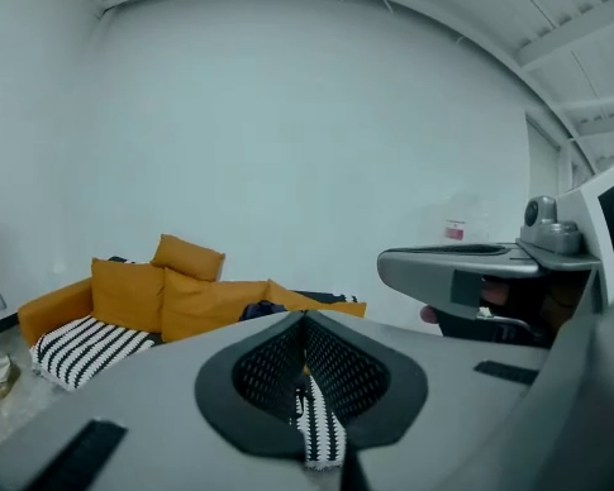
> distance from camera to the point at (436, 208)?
Its depth is about 1048 mm.
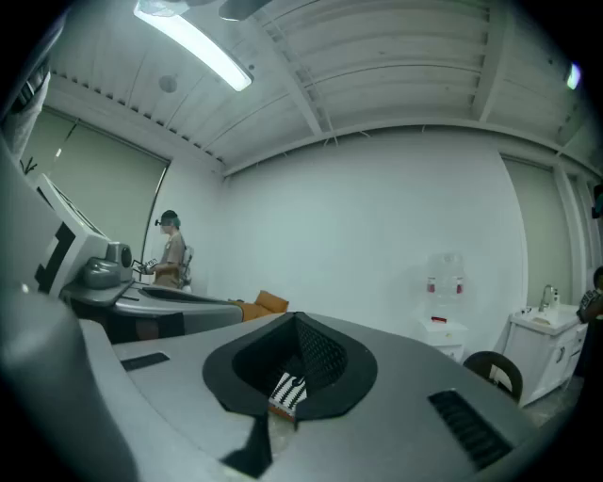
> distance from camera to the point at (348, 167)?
Its depth is about 1387 mm.
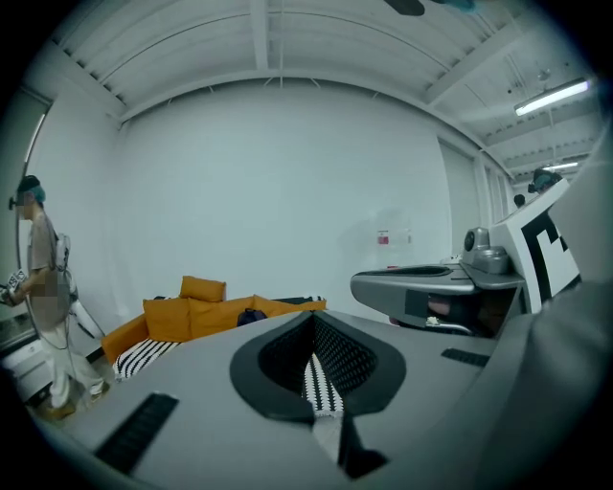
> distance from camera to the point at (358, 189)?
Its depth is about 1139 mm.
